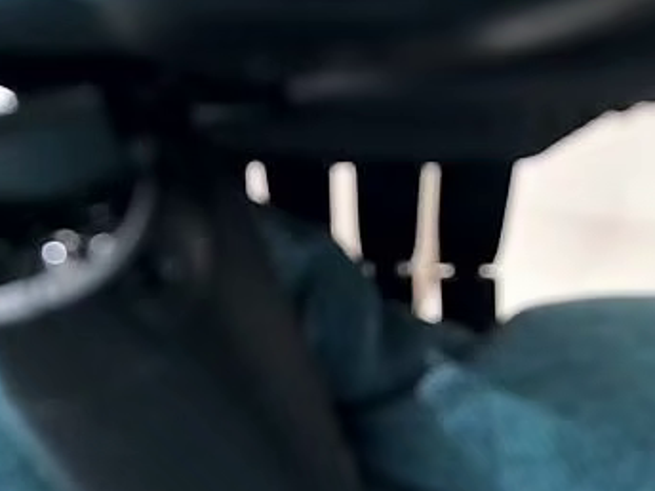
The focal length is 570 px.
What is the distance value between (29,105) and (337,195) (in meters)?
0.06

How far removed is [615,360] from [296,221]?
0.06 m

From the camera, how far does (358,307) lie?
8.8 cm

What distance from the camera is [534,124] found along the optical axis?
0.06 m

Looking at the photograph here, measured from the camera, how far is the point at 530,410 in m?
0.08

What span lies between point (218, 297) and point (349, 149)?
0.02 m

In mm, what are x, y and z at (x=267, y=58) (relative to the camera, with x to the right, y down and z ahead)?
(-5, -17, 56)

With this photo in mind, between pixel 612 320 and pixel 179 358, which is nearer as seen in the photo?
pixel 179 358

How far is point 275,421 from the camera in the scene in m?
0.07

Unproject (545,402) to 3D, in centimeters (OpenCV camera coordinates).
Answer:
(3.4, 2.4, 8.5)

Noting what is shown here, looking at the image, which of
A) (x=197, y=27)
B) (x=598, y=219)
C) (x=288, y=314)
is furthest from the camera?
(x=598, y=219)

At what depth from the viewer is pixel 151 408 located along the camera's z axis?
0.06 meters

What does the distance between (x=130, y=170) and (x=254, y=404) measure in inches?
1.15

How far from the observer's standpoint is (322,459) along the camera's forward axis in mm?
74

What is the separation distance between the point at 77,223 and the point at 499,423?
64 millimetres

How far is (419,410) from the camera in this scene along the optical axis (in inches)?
3.45

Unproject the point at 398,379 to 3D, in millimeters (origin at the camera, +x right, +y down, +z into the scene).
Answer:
(11, 21, 89)

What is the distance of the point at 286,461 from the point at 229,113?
1.64 inches

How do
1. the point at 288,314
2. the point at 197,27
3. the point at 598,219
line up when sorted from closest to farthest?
the point at 197,27
the point at 288,314
the point at 598,219

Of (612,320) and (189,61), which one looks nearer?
(189,61)

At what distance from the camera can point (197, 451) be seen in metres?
0.07

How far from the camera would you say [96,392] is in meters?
0.06
